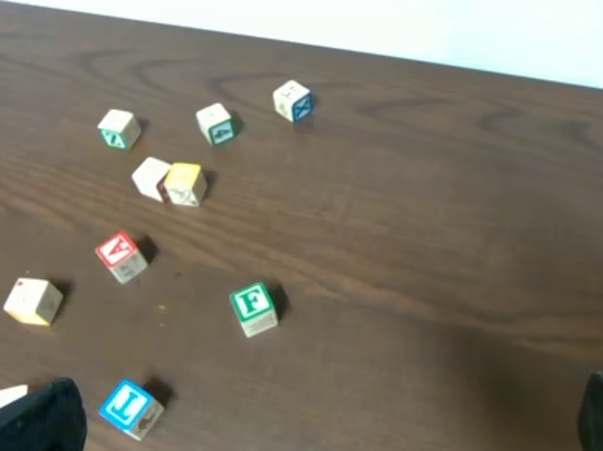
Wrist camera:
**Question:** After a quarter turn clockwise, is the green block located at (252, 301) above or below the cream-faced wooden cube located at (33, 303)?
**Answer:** below

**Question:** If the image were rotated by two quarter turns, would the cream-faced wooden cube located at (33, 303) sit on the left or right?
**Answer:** right

